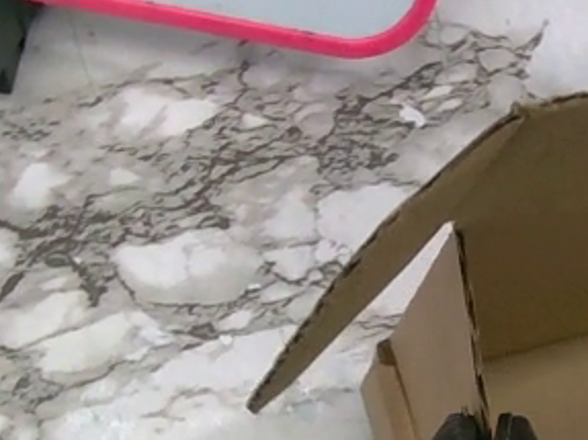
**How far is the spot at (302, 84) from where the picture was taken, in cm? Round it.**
29

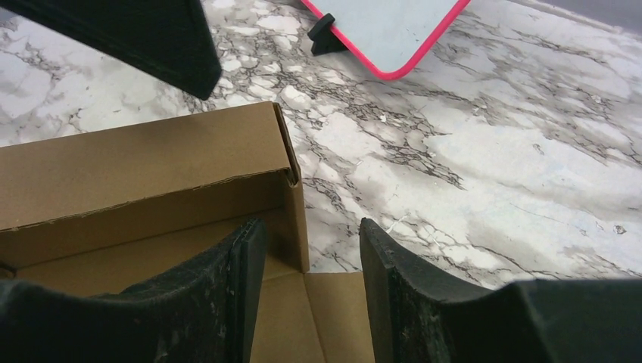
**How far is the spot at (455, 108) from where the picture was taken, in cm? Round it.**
30

